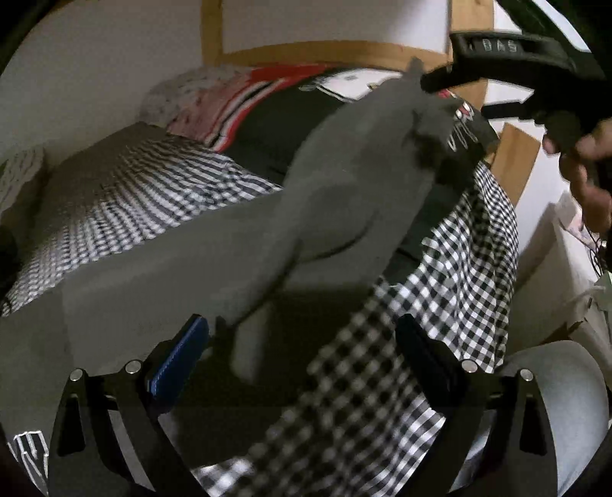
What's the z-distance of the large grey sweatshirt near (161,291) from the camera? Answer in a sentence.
The depth of the large grey sweatshirt near (161,291) is 15.8 cm.
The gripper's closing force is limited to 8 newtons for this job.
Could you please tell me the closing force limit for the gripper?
8 newtons
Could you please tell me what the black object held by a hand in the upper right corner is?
It appears to be part of a black hand-held device, with a person's fingers around it.
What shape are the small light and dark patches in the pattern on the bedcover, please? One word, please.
Square
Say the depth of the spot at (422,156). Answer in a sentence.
In camera coordinates, the spot at (422,156) has a depth of 19.3 cm.
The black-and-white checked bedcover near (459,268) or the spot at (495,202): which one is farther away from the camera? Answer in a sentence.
For the black-and-white checked bedcover near (459,268) versus the spot at (495,202), the deeper object is the spot at (495,202).
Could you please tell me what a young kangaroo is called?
A young kangaroo is called a joey.
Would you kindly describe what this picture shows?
A grey garment is spread and partly lifted over a bed with checked fabric, with black gripper parts in the foreground and a person's hand on the right.
